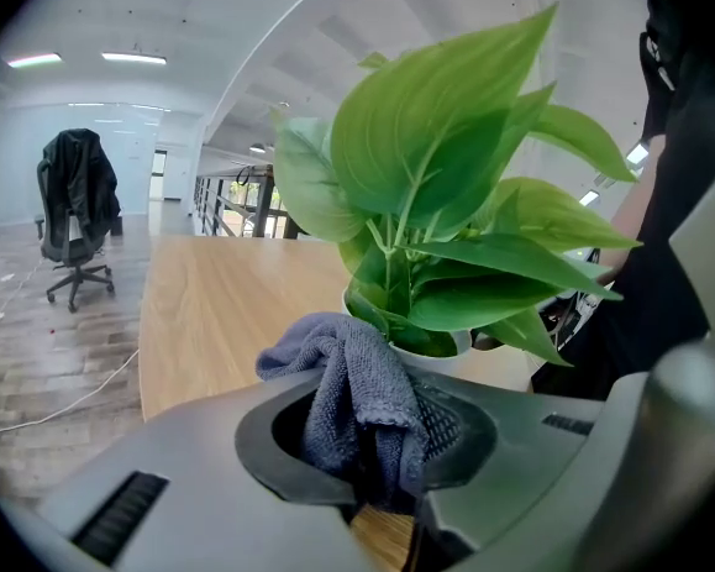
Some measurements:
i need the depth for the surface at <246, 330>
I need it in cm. Maybe 21 cm.
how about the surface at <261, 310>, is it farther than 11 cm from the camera yes
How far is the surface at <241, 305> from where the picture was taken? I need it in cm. Somewhere near 25 cm.
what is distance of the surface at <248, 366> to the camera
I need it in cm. The depth is 17 cm.
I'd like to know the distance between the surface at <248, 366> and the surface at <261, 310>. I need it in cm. Close to 10 cm.
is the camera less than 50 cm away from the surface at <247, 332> yes
